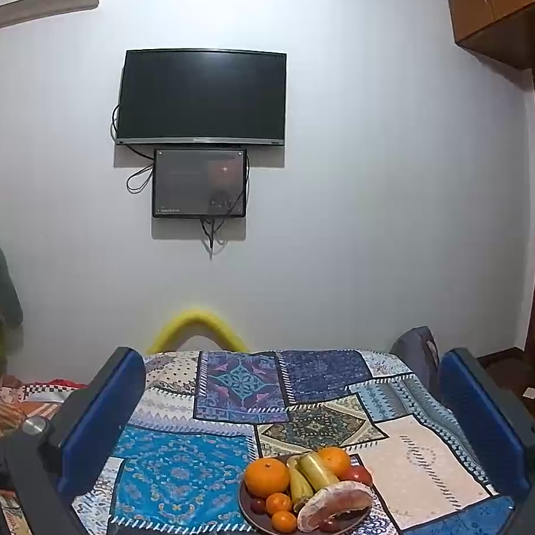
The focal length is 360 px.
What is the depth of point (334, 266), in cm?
169.0
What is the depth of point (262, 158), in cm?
155.1
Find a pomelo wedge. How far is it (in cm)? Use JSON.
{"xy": [333, 505], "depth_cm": 38.0}
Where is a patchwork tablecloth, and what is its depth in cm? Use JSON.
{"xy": [183, 478], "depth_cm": 45.9}
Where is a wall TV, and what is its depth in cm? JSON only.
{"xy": [203, 99], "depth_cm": 138.6}
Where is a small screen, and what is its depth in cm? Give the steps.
Location: (200, 183)
Opposite edges: (199, 149), (199, 217)
Size in the image = 217 - 149 = 68 px
Real size ≈ 28.7 cm
Depth = focal length · real size / size in the image = 360 · 28.7 / 68 = 151.9 cm
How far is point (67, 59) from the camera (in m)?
1.26
